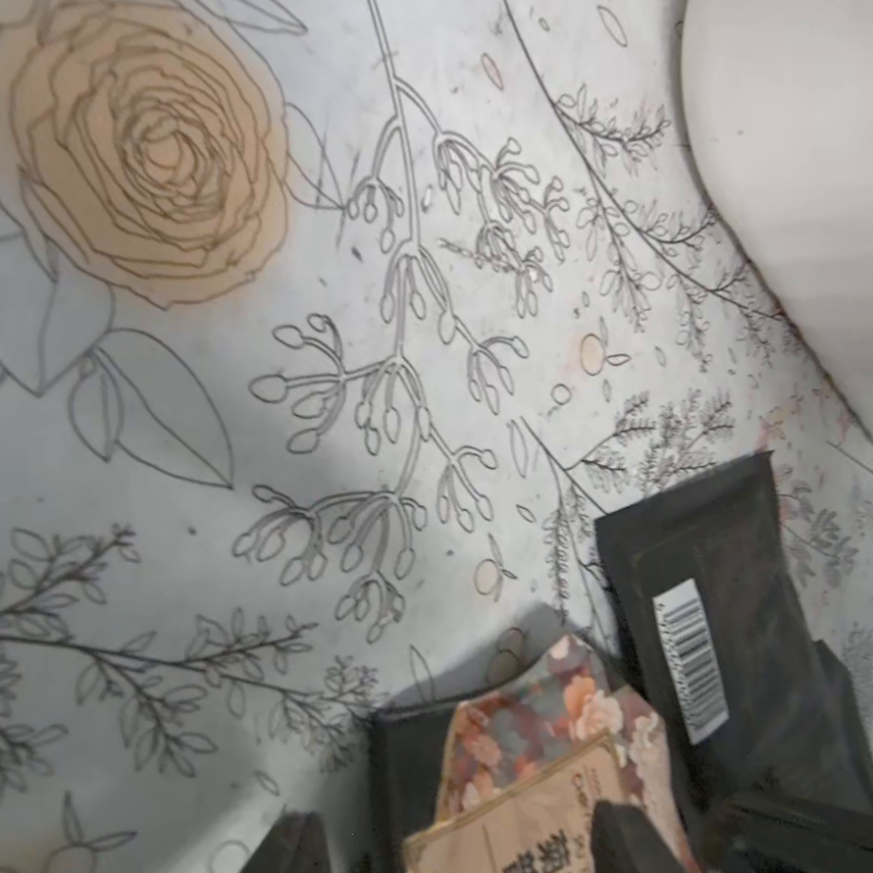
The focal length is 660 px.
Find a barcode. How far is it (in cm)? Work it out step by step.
Pixel: (677, 607)
Opposite edges: (671, 589), (713, 733)
Span in the image = √((713 − 671)² + (733 − 589)²) = 150 px
Actual span ≈ 3.6 cm
Distance from the camera = focal length × actual span ÷ span in the image = 660 × 3.6 ÷ 150 = 15.8 cm
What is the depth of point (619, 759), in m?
0.14
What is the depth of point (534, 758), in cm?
12.9
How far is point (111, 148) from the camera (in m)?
0.09
